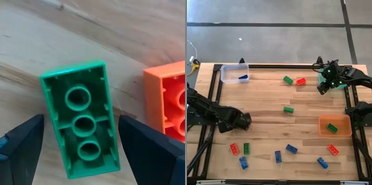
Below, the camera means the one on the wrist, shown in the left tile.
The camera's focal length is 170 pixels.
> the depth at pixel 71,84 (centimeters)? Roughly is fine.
9 centimeters
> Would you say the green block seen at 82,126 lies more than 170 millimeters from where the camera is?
no
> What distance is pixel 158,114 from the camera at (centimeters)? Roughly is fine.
10 centimeters
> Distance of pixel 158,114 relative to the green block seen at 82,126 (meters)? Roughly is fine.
0.04 meters
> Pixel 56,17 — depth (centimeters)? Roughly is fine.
9 centimeters
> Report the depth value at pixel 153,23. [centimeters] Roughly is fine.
10 centimeters
